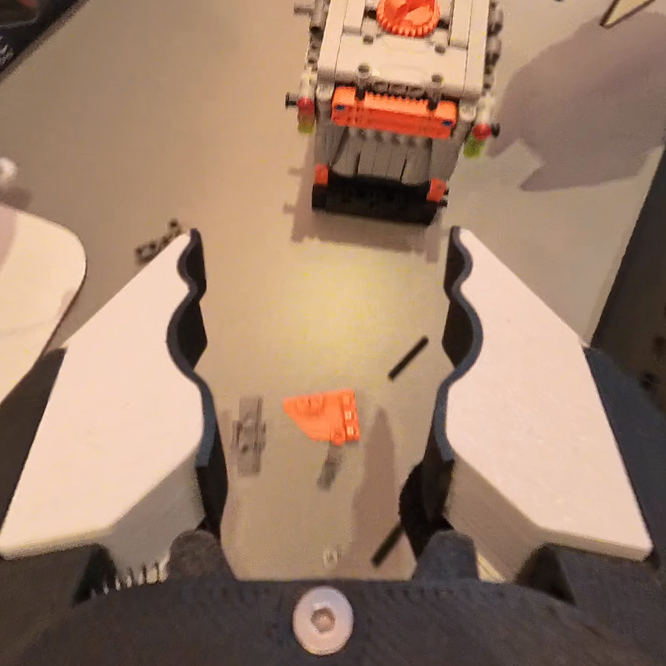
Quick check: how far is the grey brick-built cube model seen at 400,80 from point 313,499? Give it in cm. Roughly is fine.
21
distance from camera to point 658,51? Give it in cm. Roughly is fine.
33
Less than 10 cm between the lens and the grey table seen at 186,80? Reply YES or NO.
NO.
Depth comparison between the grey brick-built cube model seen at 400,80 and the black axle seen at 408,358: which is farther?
black axle
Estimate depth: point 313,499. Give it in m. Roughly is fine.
0.26
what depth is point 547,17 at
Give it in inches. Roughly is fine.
13
